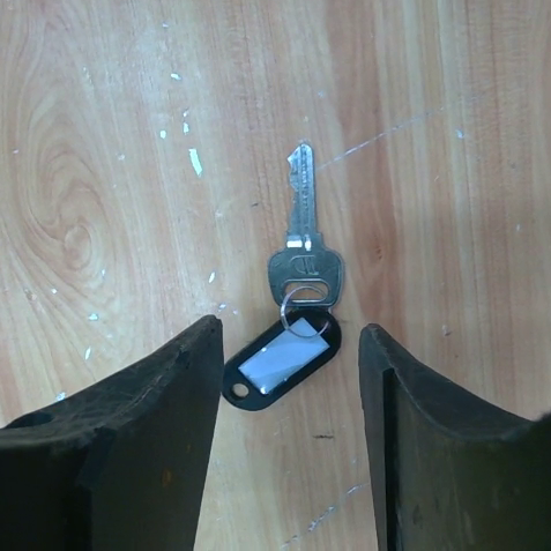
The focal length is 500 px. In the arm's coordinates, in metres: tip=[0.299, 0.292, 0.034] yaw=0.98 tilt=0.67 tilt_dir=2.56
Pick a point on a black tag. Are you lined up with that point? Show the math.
Black tag: pixel (261, 378)
Spot straight below the gripper: (292, 313)
Offset right in the image ≈ -0.011 m
Offset up in the image ≈ -0.023 m
Image right, in the arm's axes = (cos(yaw), sin(yaw)) = (cos(0.98), sin(0.98)) = (0.557, 0.830)
Image up, in the arm's axes = (-sin(yaw), cos(yaw)) = (-0.830, 0.557)
Move = offset right × image right + offset up × image up = -0.011 × (0.557, 0.830) + (-0.023) × (-0.830, 0.557) = (0.013, -0.022) m
Target = tip + move = (0.299, 0.292) + (0.013, -0.022) = (0.312, 0.270) m
Distance to move = √(0.013² + (-0.022)²) = 0.026 m
Lined up (within 0.02 m)? 0.026 ≥ 0.02, so no
